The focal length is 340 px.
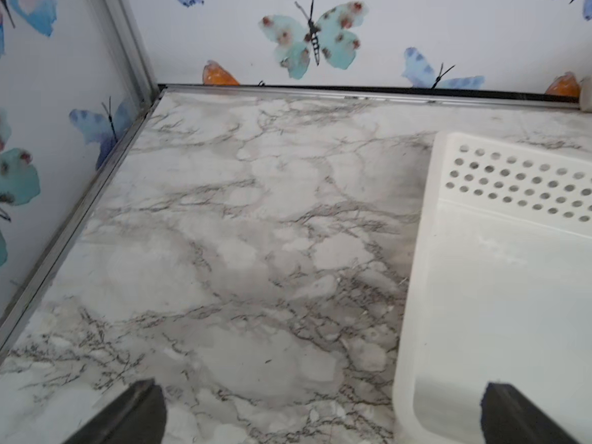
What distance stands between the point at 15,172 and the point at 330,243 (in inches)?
13.23

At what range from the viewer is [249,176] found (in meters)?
0.40

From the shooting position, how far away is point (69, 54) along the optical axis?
425 mm

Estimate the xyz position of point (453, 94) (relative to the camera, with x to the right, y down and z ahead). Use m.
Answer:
(0.257, -0.193, 0.525)

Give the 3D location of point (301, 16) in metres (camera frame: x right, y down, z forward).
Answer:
(0.010, -0.266, 0.461)

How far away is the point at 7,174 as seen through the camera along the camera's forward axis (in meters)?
0.37

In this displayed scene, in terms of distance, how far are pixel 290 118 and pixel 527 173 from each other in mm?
286

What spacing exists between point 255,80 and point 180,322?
0.37m

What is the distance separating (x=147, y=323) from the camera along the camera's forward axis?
300 millimetres

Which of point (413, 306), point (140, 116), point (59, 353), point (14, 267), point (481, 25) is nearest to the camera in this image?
point (413, 306)

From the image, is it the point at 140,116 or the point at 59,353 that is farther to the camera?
the point at 140,116

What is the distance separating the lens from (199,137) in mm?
444

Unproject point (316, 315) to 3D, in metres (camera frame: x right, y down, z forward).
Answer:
(0.019, 0.073, 0.293)

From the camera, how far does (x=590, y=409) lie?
0.768 ft

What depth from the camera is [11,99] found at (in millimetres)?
366

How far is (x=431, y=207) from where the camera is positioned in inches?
9.94

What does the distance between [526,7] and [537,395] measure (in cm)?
44.6

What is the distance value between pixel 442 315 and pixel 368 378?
7.9cm

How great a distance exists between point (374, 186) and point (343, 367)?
187 mm

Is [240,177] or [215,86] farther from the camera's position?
[215,86]

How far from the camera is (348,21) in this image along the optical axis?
1.507 ft

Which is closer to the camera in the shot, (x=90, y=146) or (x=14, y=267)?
(x=14, y=267)

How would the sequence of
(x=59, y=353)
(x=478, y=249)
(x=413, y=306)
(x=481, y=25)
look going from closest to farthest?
1. (x=413, y=306)
2. (x=59, y=353)
3. (x=478, y=249)
4. (x=481, y=25)
